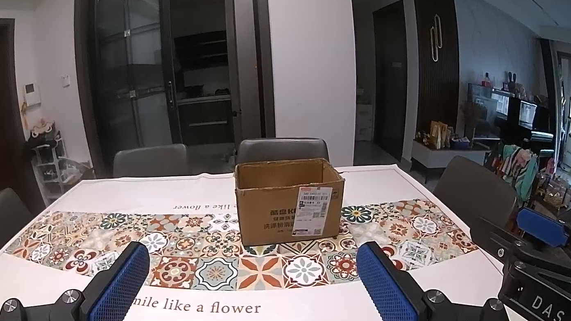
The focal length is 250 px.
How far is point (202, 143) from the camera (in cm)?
376.6
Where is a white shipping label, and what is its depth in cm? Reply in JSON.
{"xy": [313, 201], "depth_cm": 52.7}
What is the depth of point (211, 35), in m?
3.356
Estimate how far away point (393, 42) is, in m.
2.638
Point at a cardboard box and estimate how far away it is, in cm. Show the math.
Pixel: (270, 190)
Endpoints: (237, 205), (342, 197)
Span in pixels = sqrt((342 - 237)**2 + (205 - 197)**2) = 105 px
Actual span ~ 23.1 cm
Distance from the camera = focal length * actual span / span in pixels = 250 * 23.1 / 105 = 55.0 cm
